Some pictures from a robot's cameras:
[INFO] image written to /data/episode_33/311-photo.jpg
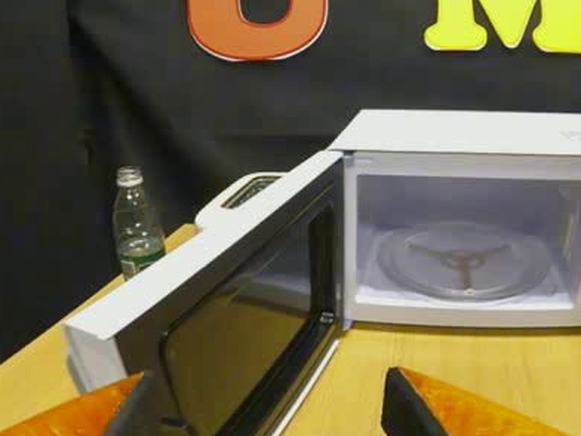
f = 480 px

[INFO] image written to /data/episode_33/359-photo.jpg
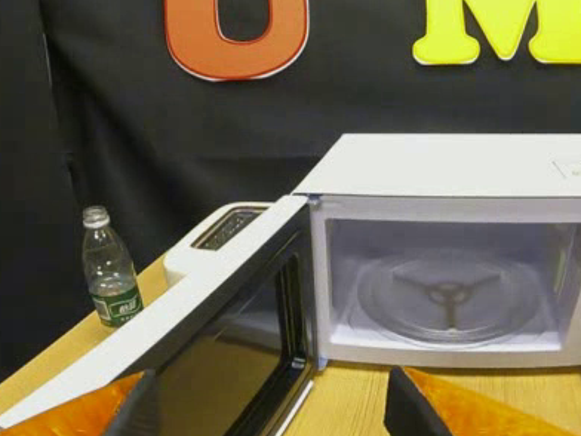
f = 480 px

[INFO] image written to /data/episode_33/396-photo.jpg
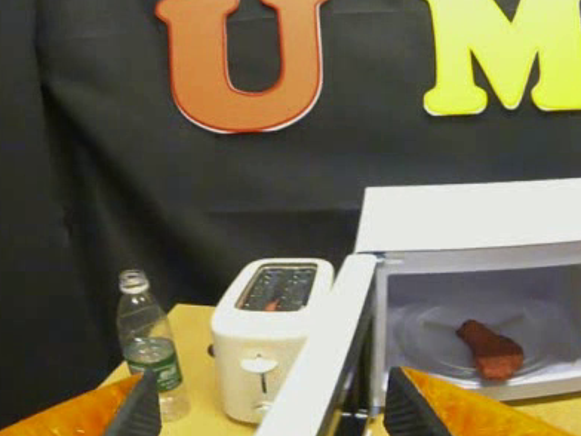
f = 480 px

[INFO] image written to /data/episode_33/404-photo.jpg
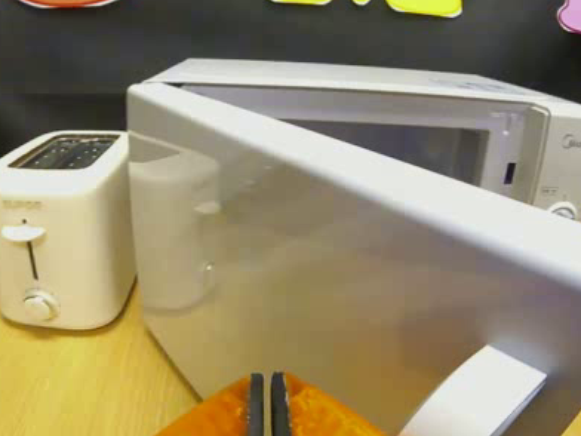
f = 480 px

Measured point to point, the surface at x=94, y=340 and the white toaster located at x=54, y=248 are 10.2 centimetres apart.
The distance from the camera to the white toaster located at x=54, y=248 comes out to 35.0 centimetres.
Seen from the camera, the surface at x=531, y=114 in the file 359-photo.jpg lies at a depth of 70.5 centimetres.
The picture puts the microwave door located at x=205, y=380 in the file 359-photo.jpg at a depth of 29.9 centimetres.
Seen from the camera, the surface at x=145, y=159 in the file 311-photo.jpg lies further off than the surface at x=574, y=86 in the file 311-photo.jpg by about 20.1 centimetres.
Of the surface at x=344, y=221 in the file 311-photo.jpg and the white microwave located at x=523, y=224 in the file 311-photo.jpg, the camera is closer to the surface at x=344, y=221 in the file 311-photo.jpg.
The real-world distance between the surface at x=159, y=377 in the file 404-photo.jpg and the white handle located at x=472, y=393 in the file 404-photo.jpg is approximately 29.9 centimetres.
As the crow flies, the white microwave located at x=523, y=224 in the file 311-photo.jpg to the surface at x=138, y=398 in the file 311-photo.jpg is 65.7 centimetres.
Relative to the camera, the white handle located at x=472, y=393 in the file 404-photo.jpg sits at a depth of 10.8 centimetres.
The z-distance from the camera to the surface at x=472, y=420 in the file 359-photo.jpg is 11.0 centimetres.
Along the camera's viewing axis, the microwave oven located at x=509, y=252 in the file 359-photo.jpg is 61.7 centimetres out.
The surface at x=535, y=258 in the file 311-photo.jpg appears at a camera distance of 57.1 centimetres.
